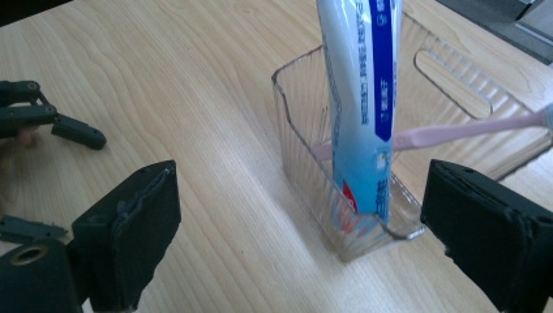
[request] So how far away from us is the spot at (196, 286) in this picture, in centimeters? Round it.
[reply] 21
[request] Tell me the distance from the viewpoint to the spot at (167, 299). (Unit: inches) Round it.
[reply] 8
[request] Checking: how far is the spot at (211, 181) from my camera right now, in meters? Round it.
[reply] 0.24
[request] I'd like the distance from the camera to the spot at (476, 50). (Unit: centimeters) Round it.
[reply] 31
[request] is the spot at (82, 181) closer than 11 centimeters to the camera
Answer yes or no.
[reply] no
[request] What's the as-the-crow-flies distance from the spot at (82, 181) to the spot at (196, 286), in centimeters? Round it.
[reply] 14
